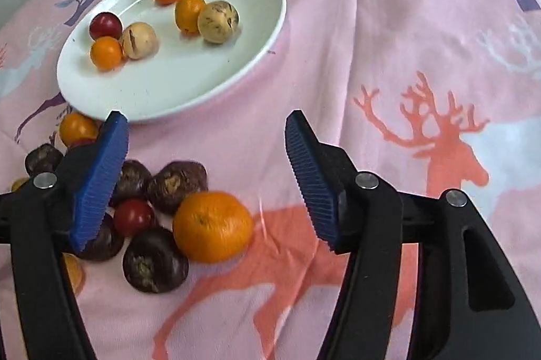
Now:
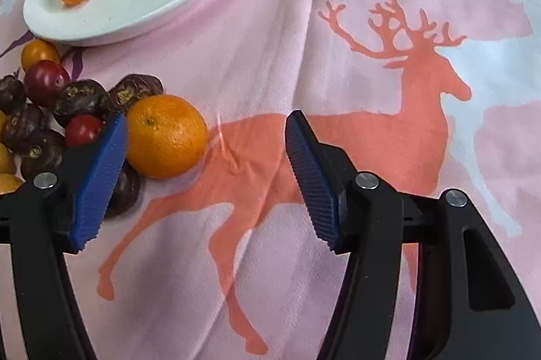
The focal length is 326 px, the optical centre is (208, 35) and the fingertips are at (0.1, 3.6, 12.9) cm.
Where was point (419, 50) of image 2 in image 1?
[445, 137]
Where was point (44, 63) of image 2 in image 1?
[84, 139]
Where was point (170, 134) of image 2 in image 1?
[221, 231]
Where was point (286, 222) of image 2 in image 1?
[320, 299]
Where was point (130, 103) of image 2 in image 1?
[179, 195]
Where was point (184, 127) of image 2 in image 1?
[234, 225]
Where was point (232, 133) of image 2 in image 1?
[273, 221]
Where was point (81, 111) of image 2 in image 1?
[128, 194]
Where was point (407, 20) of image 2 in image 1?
[436, 104]
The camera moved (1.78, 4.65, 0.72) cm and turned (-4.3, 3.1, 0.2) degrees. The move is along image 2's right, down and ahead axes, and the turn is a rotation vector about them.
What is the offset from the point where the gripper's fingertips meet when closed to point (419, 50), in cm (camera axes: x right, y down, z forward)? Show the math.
In image 1: (445, 137)
Lens distortion: too large to triangulate
Depth ≈ 17.7 cm
Right of the camera ≈ 13.5 cm
Down from the camera ≈ 1.0 cm
From the fingertips = (right, down, depth) - fingertips = (13.5, 1.0, 17.7) - (0.1, 3.6, 12.9) = (13.4, -2.6, 4.8) cm
Between the fingers? no
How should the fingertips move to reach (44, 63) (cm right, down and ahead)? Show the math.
In image 1: (84, 139)
Lens distortion: too large to triangulate
Depth ≈ 23.1 cm
Right of the camera ≈ -12.8 cm
Down from the camera ≈ 2.3 cm
From the fingertips = (right, down, depth) - fingertips = (-12.8, 2.3, 23.1) - (0.1, 3.6, 12.9) = (-12.9, -1.3, 10.2) cm
Between the fingers? no
